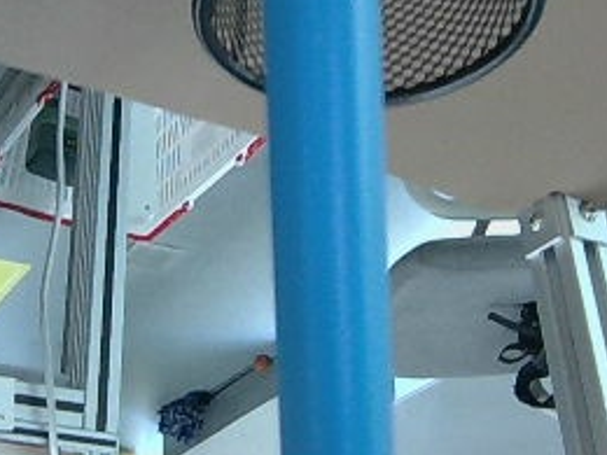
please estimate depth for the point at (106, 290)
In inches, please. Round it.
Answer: Around 44 in.
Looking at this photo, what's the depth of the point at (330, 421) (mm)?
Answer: Maybe 129 mm.
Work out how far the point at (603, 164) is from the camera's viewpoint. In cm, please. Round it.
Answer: Estimated at 55 cm.
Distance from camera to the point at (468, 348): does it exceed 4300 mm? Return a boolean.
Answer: False
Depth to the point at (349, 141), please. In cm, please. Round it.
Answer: Approximately 12 cm.
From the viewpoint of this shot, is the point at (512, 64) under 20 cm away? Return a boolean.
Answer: False
